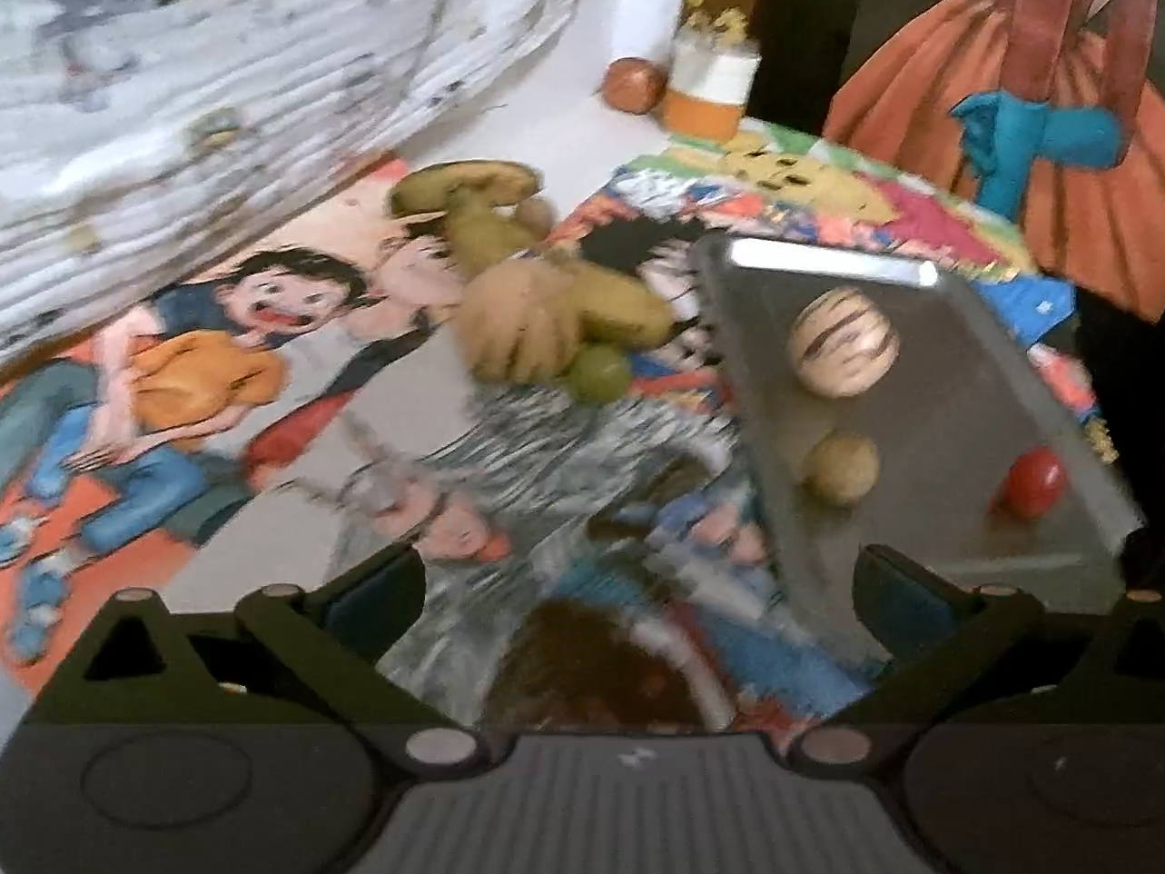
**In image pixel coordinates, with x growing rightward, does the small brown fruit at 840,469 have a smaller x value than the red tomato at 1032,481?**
yes

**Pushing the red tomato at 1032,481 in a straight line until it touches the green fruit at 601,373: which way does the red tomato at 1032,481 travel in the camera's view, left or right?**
left

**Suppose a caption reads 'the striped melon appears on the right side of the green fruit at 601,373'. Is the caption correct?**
yes

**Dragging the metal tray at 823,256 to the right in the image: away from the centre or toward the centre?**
away from the centre

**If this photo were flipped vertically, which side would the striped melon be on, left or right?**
right

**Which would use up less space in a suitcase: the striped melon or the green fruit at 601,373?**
the green fruit

